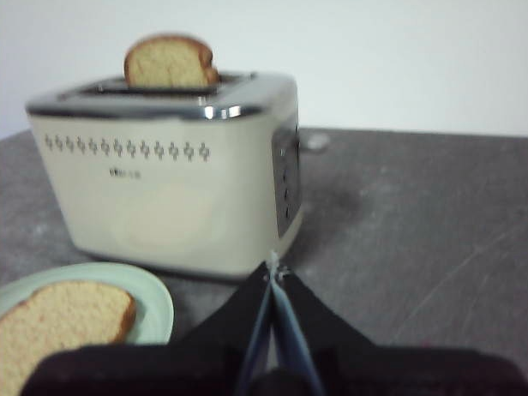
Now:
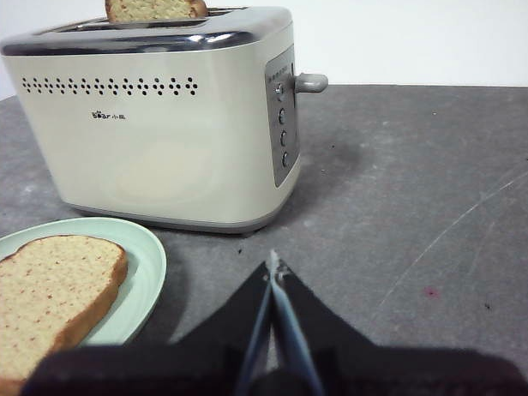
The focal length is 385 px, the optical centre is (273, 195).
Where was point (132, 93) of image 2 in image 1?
[148, 154]
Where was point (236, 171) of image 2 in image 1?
[242, 224]
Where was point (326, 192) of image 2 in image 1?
[326, 240]
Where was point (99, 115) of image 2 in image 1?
[115, 171]
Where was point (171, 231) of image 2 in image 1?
[177, 277]
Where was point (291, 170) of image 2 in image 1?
[293, 221]
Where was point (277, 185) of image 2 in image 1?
[279, 236]
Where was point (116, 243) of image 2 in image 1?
[125, 291]
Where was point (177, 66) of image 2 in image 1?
[192, 134]
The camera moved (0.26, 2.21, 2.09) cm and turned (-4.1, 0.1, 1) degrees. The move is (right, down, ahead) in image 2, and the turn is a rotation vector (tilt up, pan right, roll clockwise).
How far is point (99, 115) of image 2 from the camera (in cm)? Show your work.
In image 1: (115, 171)
Lens distortion: small
Corrected for the turn = (115, 171) rotated by (4.1, -0.1, -1) degrees = (112, 146)
Shift in y = 146 − 115 = 31 px
Pixels from centre = 146 − 195 = -49 px
Depth = (focal length × move down − pixels from centre × move ahead) ÷ shift = (385 × 2.21 − (-49) × 2.09) ÷ 31 = (850.85 − (-102.41)) ÷ 31 = 953.26 ÷ 31 = 30.8 cm
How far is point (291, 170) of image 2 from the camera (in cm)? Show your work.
In image 1: (293, 221)
Lens distortion: small
Corrected for the turn = (293, 221) rotated by (4.1, -0.1, -1) degrees = (292, 193)
Shift in y = 193 − 170 = 23 px
Pixels from centre = 193 − 195 = -2 px
Depth = (focal length × move down − pixels from centre × move ahead) ÷ shift = (385 × 2.21 − (-2) × 2.09) ÷ 23 = (850.85 − (-4.18)) ÷ 23 = 855.03 ÷ 23 = 37.2 cm
